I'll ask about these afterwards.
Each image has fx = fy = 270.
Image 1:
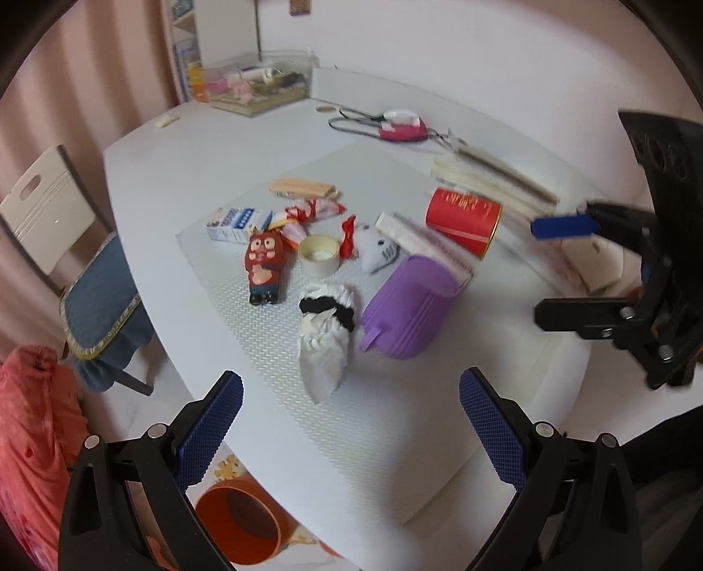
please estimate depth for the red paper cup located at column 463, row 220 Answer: 26.5 centimetres
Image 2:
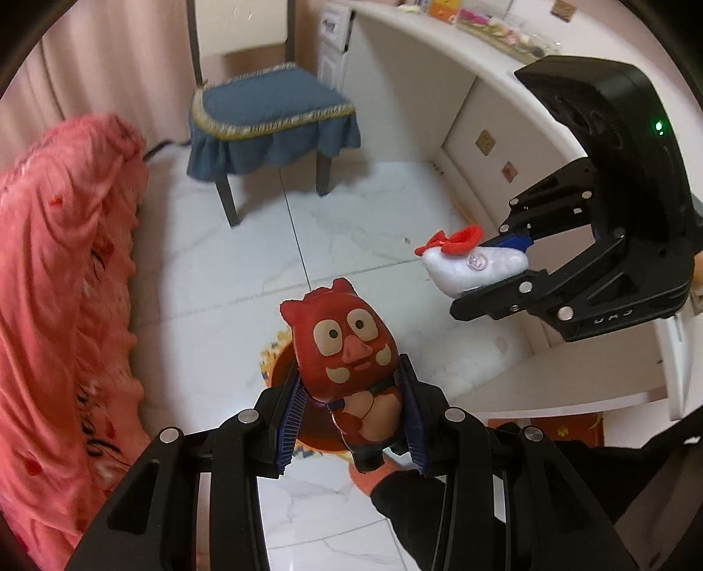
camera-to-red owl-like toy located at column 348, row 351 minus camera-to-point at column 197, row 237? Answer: -75.2 centimetres
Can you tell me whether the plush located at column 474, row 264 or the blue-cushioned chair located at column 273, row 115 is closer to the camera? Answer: the plush
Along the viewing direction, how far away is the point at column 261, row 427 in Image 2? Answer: 7.3 centimetres
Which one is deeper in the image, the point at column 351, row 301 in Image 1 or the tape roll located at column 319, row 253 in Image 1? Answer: the tape roll located at column 319, row 253 in Image 1
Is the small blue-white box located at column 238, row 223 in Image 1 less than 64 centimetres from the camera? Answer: yes
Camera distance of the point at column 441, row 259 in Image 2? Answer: 13.6 centimetres
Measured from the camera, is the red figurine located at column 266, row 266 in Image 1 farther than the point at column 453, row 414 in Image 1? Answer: yes
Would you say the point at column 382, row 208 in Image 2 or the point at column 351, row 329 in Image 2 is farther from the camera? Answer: the point at column 382, row 208 in Image 2
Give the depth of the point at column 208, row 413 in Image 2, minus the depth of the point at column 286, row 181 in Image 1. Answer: 32.2 centimetres
